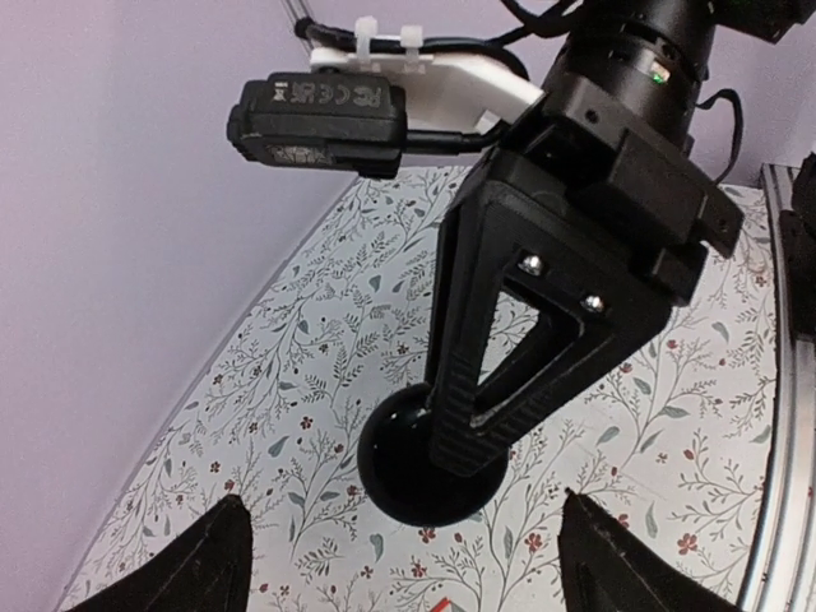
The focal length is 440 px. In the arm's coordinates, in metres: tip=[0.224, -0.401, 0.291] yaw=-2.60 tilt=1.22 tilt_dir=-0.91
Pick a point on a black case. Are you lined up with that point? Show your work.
Black case: at (427, 466)
Where the gripper would land if it went straight down: (521, 592)
Gap right in the picture ≈ 0.000 m
Gap up in the picture ≈ 0.022 m
Picture right, in the arm's axes = (cos(yaw), sin(yaw)) = (cos(-2.60), sin(-2.60)) = (-0.857, -0.516)
Picture up, in the arm's axes = (-sin(yaw), cos(yaw)) = (0.516, -0.857)
Move = gap right × picture right + gap up × picture up = 0.000 × (-0.857, -0.516) + 0.022 × (0.516, -0.857) = (0.011, -0.019) m
Target = tip + move = (0.224, -0.401) + (0.011, -0.019) = (0.235, -0.420) m
Length of the move = √(0.011² + (-0.019)²) = 0.022 m
Lined up (within 0.02 m)? 0.022 ≥ 0.02, so no
